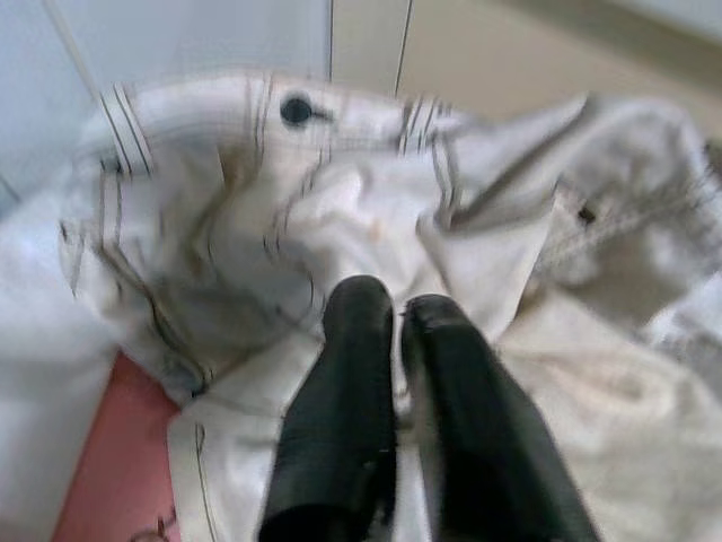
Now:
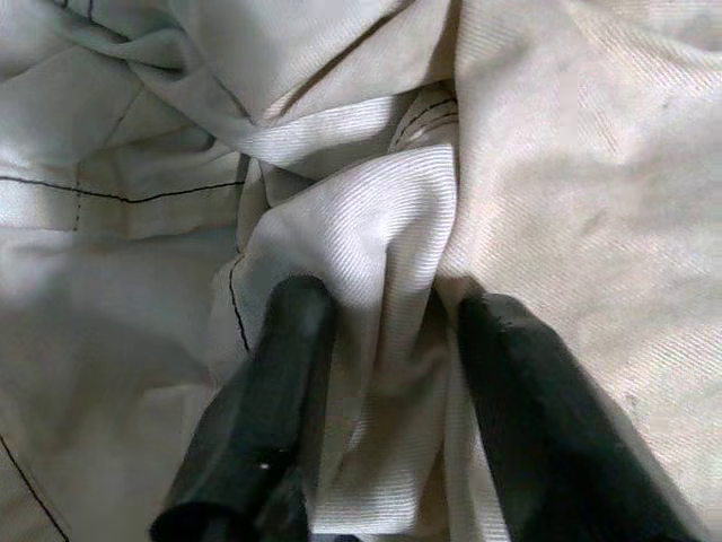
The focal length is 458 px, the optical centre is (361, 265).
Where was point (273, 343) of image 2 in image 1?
on the gripper
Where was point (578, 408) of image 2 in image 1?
on the gripper
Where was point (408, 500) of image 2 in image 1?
out of view
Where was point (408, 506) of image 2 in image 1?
out of view
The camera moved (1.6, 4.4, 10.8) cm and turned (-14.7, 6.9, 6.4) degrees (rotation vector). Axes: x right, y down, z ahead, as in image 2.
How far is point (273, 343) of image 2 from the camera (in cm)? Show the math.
Same point in image 1: it moves with the camera, so can't triangulate
Estimated depth: about 7.3 cm
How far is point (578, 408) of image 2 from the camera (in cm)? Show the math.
Same point in image 1: it moves with the camera, so can't triangulate
Estimated depth: about 6.2 cm
